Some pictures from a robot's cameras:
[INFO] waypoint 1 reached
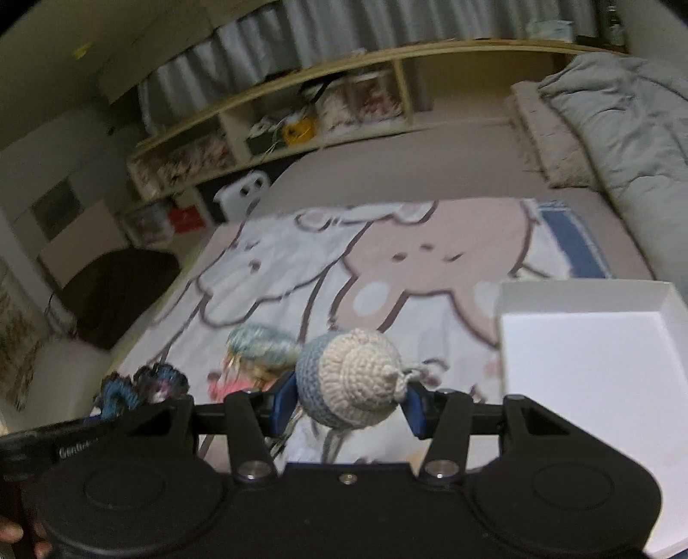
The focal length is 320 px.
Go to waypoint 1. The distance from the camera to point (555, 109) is 550 mm.
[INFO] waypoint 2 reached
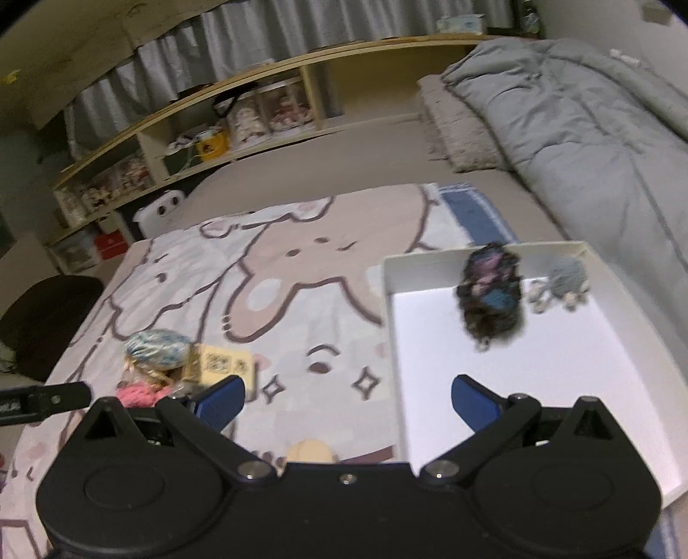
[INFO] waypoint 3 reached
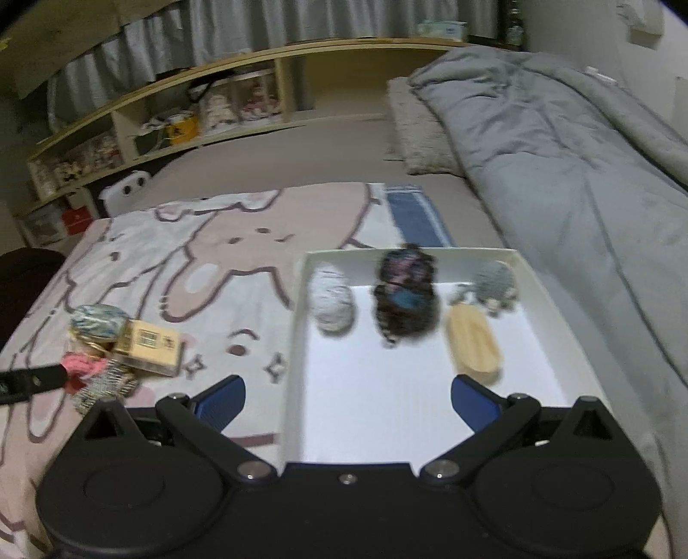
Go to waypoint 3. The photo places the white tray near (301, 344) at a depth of 310 mm.
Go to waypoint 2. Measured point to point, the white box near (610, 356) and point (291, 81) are 1140 mm apart.
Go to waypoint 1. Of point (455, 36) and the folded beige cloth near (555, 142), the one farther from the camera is point (455, 36).
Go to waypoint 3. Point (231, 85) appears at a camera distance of 932 mm.
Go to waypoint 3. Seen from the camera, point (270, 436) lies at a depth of 263 mm.
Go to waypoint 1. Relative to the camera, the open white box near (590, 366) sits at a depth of 277 mm.
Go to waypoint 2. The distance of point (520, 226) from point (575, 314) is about 211 mm.
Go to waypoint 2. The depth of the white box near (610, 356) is 251 mm.
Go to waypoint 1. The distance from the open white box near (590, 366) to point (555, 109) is 640 mm.
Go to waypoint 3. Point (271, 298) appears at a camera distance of 396 mm.
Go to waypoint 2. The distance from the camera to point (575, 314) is 303 mm.
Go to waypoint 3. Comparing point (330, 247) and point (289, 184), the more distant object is point (289, 184).
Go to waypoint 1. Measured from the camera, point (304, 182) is 859 mm away.
